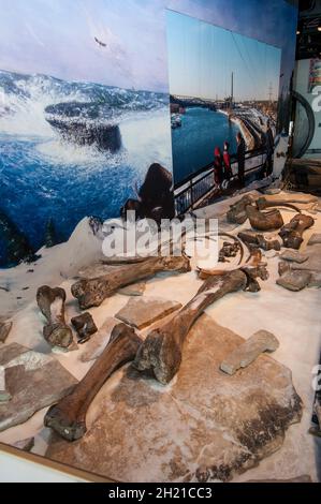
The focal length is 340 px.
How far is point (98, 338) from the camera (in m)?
2.551
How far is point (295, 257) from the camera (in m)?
3.854
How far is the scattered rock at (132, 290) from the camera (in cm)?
331.8
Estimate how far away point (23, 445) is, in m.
1.722
